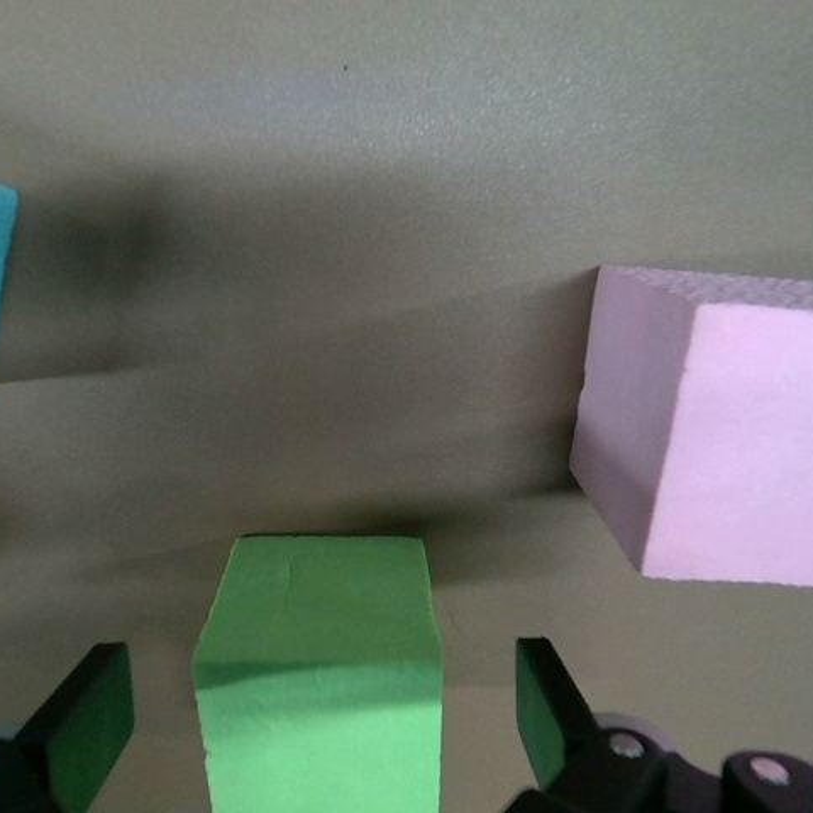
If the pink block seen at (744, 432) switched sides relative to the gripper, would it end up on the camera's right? No.
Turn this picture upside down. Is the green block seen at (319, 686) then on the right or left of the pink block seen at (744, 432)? Right.
